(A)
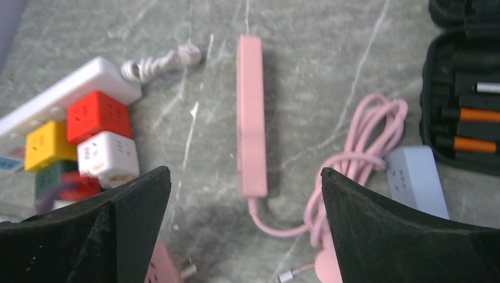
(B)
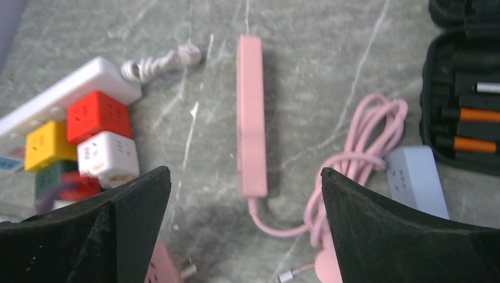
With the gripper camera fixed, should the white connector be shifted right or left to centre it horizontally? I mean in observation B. Right.
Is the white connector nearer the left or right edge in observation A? Left.
